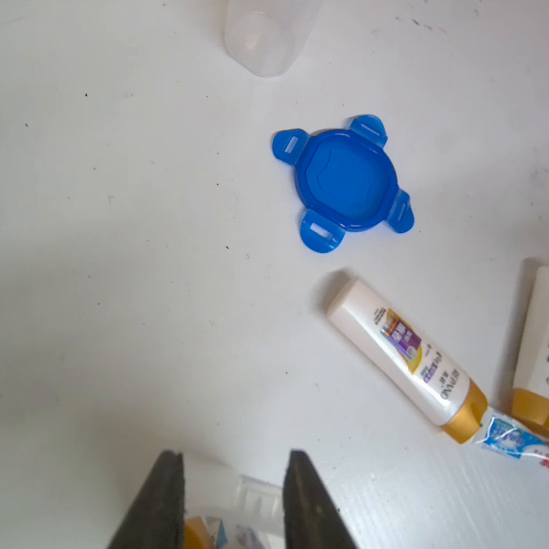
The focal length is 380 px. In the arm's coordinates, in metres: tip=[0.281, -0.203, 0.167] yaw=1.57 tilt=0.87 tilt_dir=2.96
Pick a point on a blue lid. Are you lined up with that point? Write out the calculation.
Blue lid: pixel (350, 191)
Spot straight below the gripper: (183, 439)
Gap right in the picture ≈ 0.123 m
Gap up in the picture ≈ 0.168 m
Picture right, in the arm's axes = (cos(yaw), sin(yaw)) = (cos(1.57), sin(1.57)) = (0.001, 1.000)
Picture up, in the arm's axes = (-sin(yaw), cos(yaw)) = (-1.000, 0.001)
Move = gap right × picture right + gap up × picture up = 0.123 × (0.001, 1.000) + 0.168 × (-1.000, 0.001) = (-0.168, 0.123) m
Goal = tip + move = (0.281, -0.203) + (-0.168, 0.123) = (0.113, -0.080) m
Distance to move = √((-0.168)² + 0.123²) = 0.208 m
Lined up (within 0.02 m)? 0.208 ≥ 0.02, so no
